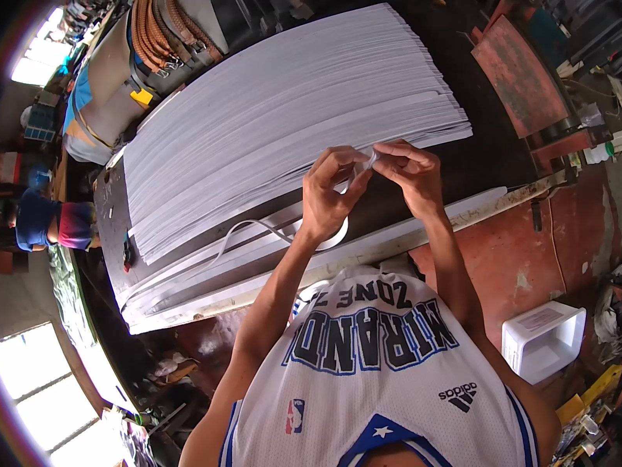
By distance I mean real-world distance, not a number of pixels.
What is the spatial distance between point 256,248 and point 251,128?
309mm

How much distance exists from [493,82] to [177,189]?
96.0cm

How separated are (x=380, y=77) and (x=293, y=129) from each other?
25.1 centimetres

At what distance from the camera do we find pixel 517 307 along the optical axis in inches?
42.44

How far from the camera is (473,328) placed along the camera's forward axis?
0.303 m

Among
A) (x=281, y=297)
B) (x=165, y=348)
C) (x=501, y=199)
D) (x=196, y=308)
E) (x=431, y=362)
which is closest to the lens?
(x=431, y=362)

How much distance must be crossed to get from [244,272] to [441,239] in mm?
491

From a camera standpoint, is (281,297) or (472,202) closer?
(281,297)

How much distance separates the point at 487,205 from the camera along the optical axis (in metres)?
0.461

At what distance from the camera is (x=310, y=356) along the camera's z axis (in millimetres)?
261

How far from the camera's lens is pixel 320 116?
51.8 centimetres

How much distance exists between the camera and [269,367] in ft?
0.877

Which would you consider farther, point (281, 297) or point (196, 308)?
point (196, 308)

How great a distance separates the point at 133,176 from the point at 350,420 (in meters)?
0.935

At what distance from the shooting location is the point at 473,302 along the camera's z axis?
32.0 centimetres

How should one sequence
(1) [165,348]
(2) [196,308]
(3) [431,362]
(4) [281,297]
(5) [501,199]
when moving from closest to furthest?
(3) [431,362] → (4) [281,297] → (5) [501,199] → (2) [196,308] → (1) [165,348]

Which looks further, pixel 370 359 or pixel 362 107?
pixel 362 107

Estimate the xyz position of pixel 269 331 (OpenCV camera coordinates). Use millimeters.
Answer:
(-69, 155, 357)

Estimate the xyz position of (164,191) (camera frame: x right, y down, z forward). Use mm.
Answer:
(-468, -129, 647)

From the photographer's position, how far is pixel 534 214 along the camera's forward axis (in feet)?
1.718

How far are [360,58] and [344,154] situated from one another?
412mm

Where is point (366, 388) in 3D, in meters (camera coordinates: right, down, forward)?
(0.052, 0.158, 0.201)

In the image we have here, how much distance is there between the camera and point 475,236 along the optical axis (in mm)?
1152
